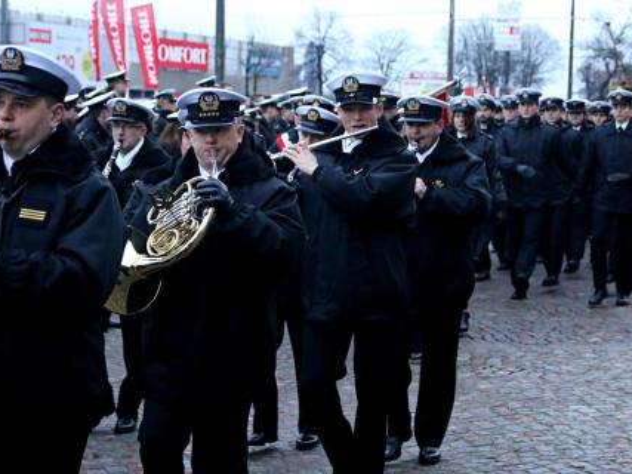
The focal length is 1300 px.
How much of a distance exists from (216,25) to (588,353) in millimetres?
14040

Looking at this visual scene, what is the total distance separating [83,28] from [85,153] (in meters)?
57.1

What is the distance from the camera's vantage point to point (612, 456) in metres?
7.30

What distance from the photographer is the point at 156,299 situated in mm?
5138

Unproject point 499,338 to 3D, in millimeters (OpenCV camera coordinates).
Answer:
(1614, 891, 11404)

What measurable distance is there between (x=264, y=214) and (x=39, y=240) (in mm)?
1190

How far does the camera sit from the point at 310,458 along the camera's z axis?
290 inches

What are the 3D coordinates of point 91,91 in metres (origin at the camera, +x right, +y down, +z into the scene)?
(-2.66, -1.72, 15.32)

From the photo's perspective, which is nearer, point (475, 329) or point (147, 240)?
point (147, 240)

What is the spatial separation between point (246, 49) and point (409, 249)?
2689 inches

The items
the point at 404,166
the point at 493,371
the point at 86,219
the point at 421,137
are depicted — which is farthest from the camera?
the point at 493,371

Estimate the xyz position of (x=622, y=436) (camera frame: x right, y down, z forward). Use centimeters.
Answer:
(184, 119, 778)

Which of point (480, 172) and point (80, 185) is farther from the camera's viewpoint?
point (480, 172)

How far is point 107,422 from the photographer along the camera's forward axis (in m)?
8.09

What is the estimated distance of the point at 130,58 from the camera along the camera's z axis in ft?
215

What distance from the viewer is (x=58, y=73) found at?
4.43 metres

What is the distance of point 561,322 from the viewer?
12340 millimetres

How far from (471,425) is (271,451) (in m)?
1.37

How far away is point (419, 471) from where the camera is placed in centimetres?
711

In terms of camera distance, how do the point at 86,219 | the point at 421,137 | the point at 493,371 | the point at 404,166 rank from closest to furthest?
the point at 86,219, the point at 404,166, the point at 421,137, the point at 493,371

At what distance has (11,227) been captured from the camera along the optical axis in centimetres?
431

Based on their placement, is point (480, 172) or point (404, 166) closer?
point (404, 166)

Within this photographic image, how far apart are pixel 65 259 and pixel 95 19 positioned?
2728 centimetres
